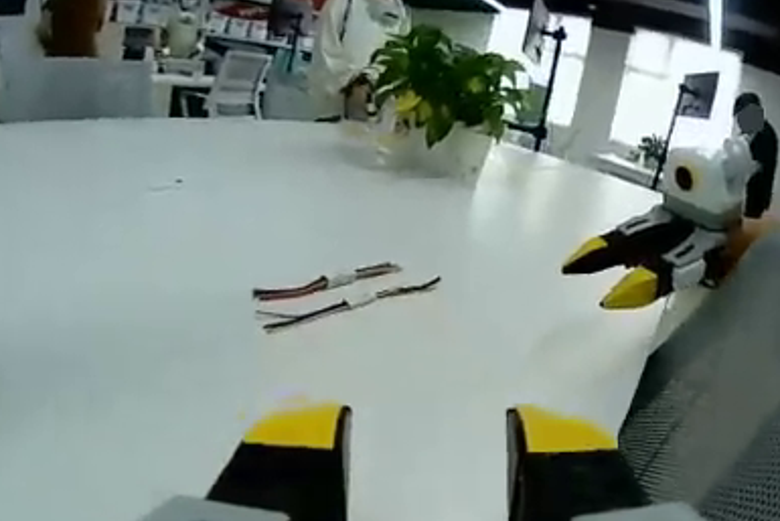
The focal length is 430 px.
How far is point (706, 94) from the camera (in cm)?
243.8
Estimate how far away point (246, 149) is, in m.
0.812
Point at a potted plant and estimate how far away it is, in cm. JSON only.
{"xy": [450, 96], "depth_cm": 86.2}
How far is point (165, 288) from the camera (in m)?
0.289
